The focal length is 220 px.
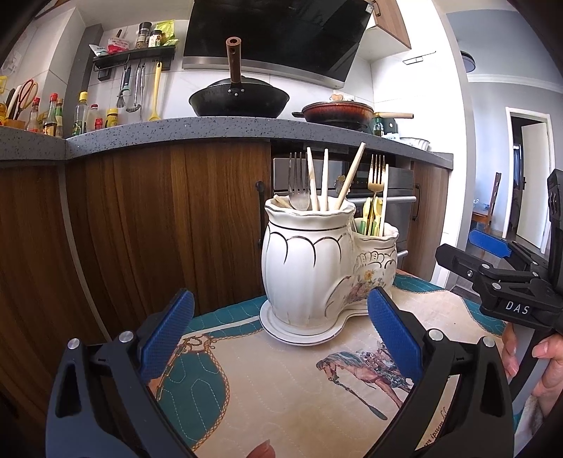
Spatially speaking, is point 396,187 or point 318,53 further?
point 318,53

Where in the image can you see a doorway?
(527, 183)

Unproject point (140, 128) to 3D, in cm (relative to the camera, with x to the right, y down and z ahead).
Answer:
(-25.1, -18.7, 30.4)

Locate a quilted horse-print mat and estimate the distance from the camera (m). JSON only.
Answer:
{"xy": [282, 387], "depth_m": 0.164}

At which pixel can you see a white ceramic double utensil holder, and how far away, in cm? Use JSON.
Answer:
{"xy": [316, 268], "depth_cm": 17.5}

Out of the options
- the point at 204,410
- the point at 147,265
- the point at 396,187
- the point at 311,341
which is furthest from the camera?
the point at 396,187

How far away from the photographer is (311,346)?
21.6cm

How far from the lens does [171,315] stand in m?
0.08

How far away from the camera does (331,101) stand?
729 mm

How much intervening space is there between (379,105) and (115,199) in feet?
5.08

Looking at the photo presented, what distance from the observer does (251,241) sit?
0.49m

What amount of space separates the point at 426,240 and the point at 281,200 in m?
1.00

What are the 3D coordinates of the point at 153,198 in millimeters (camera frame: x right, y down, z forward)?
(-248, -64, 375)

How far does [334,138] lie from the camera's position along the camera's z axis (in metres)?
0.48

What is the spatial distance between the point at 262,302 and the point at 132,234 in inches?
11.91

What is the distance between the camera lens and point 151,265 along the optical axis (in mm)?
404

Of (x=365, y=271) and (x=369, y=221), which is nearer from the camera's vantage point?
(x=365, y=271)

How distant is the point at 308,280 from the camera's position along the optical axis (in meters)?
0.18

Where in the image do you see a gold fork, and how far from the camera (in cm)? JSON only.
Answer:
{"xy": [375, 172], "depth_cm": 30.3}

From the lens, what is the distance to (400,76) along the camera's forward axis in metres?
0.96

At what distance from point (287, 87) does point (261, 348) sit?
1174 mm

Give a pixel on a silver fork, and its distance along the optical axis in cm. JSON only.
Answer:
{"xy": [298, 183], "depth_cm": 23.5}
